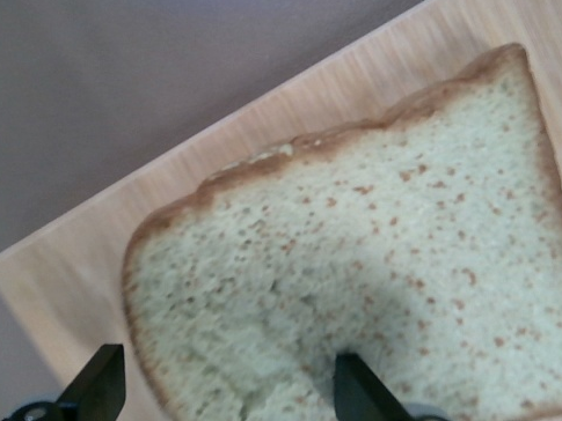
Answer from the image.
Let me know the depth of point (489, 394). A rough figure will do.

6 inches

What is the depth value of point (450, 109)? A rough figure will do.

5 inches

Give me the depth of point (318, 0). A rough figure will do.

6 inches

From the camera, how far is point (79, 28)? A rough figure will do.

6 inches

What distance separates point (351, 36) from the camera? A rough figure will do.

6 inches

how far away is point (450, 109) from point (351, 36)
A rough figure will do.

2 inches

How far is point (79, 28) away from point (549, 267)? A rough figure will do.

7 inches

